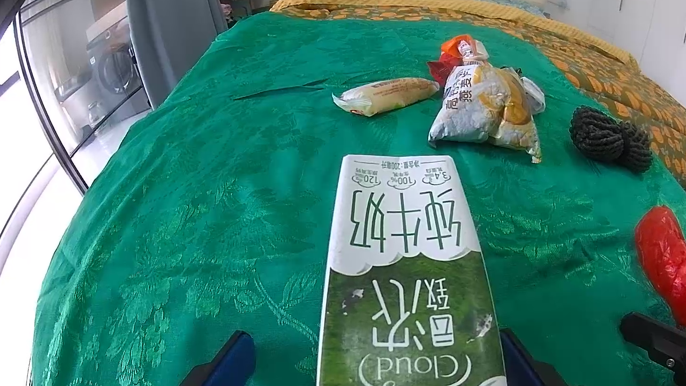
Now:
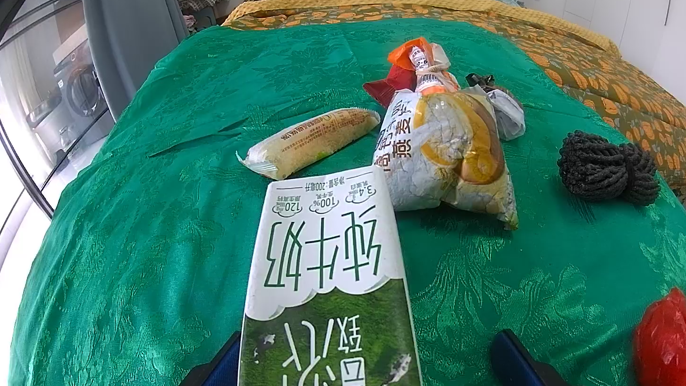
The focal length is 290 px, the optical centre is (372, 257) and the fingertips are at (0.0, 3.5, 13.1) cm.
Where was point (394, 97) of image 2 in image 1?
[455, 69]
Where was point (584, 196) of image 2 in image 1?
[589, 152]
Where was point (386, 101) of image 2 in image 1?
[443, 76]
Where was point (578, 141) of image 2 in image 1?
[583, 111]
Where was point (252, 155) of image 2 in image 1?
[347, 96]
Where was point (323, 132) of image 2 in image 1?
[399, 89]
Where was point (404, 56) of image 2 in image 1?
[454, 47]
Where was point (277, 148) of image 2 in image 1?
[370, 92]
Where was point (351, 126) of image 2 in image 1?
[419, 90]
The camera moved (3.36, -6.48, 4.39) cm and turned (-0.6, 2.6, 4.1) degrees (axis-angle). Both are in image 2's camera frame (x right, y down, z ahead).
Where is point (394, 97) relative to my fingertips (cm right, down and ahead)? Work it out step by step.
Same point in image 1: (455, 69)
Lens distortion: too large to triangulate
Depth by eye: about 14.2 cm
Right of the camera: about 1.2 cm
Down from the camera: about -8.8 cm
Offset = (right, down, depth) - fingertips = (1.2, -8.8, 14.2) - (0.0, 3.5, 13.1) = (1.2, -12.3, 1.1) cm
Between the fingers? no
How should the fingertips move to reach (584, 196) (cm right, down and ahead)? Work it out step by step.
Same point in image 1: (589, 152)
Lens distortion: too large to triangulate
Depth by eye: about 14.4 cm
Right of the camera: about 13.3 cm
Down from the camera: about -3.8 cm
Offset = (right, down, depth) - fingertips = (13.3, -3.8, 14.4) - (0.0, 3.5, 13.1) = (13.3, -7.3, 1.3) cm
Between the fingers? no
